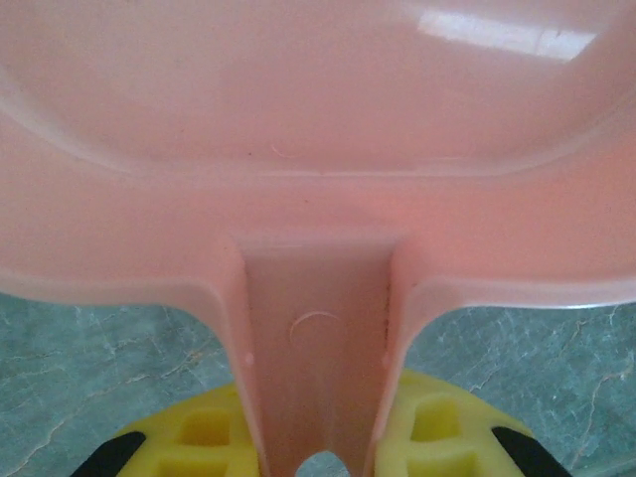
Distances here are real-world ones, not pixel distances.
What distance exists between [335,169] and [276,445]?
0.05m

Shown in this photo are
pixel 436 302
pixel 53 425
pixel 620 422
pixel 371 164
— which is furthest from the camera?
pixel 620 422

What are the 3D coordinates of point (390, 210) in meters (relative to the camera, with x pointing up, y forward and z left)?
(0.005, 0.064, -0.013)

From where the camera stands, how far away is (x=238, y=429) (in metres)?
0.07

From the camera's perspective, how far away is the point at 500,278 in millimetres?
51

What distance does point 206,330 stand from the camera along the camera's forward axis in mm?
298

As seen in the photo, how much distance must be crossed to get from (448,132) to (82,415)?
30.5 centimetres

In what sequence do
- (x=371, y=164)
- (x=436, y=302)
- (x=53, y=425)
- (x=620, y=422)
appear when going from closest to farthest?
1. (x=436, y=302)
2. (x=371, y=164)
3. (x=53, y=425)
4. (x=620, y=422)

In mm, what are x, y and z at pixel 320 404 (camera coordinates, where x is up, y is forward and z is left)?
(-31, 72, -1)

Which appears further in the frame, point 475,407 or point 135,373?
point 135,373

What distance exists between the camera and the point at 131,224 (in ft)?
0.20

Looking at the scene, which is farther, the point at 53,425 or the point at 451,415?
the point at 53,425

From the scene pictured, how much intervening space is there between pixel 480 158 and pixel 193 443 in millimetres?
73

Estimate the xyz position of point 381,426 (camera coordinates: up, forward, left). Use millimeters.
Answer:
(-31, 64, -11)

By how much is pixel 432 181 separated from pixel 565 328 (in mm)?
423

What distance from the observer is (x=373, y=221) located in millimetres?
62

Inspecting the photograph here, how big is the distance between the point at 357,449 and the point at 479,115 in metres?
0.07

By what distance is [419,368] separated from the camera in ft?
1.14

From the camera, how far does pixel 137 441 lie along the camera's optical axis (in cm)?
6.1

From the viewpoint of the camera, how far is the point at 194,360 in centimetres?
29.3

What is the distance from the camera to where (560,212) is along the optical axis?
6.1 centimetres

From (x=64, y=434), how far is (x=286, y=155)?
11.57 inches

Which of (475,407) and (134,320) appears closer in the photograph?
(475,407)
